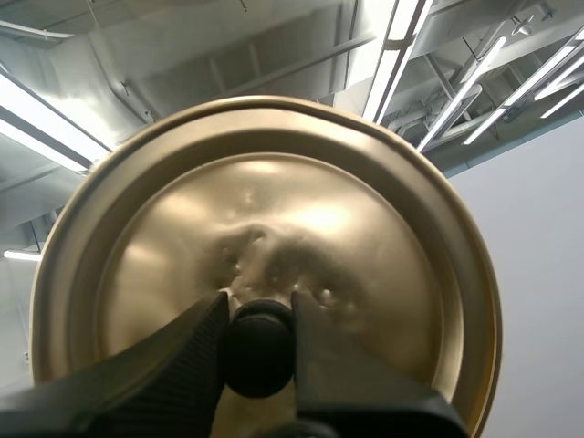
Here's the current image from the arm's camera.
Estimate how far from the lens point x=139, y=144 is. 0.13m
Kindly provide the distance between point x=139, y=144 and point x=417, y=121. 4.73m
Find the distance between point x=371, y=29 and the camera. 2.21m
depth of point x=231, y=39 2.01m
